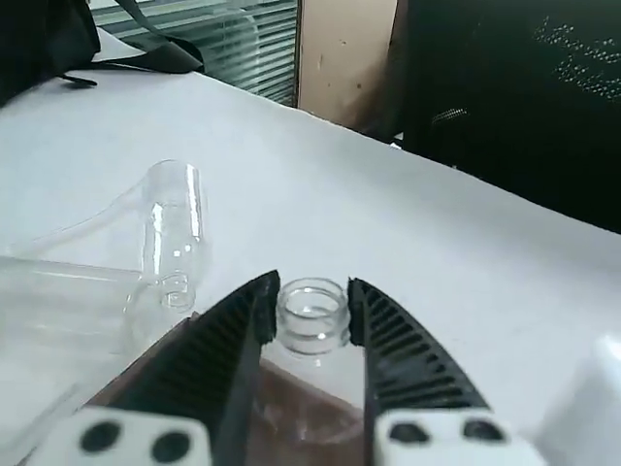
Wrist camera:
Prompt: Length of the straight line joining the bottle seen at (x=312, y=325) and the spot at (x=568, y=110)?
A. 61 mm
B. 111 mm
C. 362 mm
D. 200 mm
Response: C.

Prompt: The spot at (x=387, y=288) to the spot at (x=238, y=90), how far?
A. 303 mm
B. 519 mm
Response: A.

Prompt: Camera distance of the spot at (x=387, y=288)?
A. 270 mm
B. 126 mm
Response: A.

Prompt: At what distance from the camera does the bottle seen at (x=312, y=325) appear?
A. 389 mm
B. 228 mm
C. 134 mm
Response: C.

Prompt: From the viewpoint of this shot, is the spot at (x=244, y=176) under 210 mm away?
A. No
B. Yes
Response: A.

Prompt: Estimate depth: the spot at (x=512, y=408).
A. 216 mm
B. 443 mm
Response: A.

